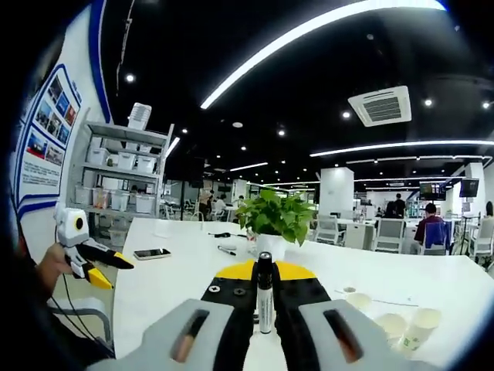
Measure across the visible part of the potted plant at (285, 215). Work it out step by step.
True span ≈ 27.0 cm
Edges: (256, 234), (306, 203)
Apparent span = sqrt((306 - 256)^2 + (234 - 203)^2) = 59 px
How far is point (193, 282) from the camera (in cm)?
40.6
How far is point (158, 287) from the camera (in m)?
0.323
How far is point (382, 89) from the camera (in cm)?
141.9
